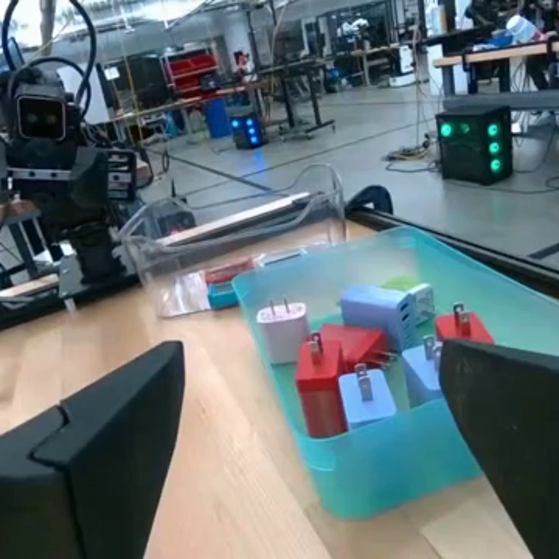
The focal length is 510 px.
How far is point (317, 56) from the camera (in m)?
5.189
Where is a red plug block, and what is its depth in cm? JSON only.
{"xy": [320, 356], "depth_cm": 34.0}
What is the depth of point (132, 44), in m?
4.724
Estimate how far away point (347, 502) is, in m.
0.277
